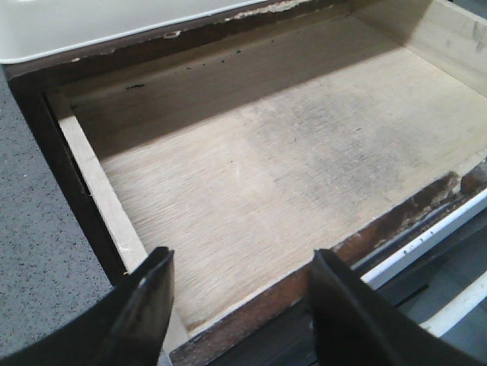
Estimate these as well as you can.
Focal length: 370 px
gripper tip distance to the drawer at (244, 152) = 160 mm
